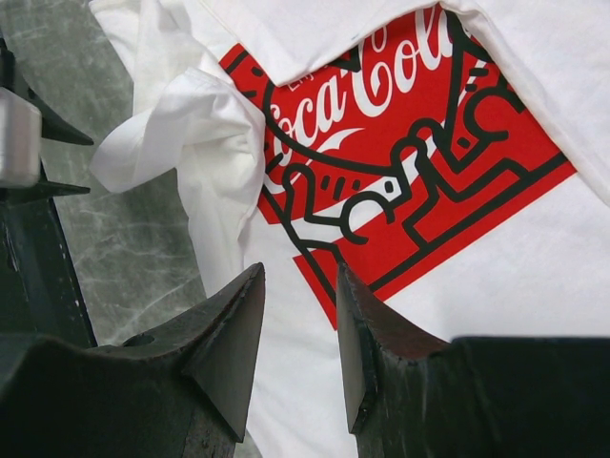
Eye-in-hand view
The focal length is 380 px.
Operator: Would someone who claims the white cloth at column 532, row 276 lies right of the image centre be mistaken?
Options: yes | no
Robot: no
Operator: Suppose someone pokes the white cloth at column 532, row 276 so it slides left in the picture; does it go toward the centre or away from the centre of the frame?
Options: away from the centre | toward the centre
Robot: toward the centre
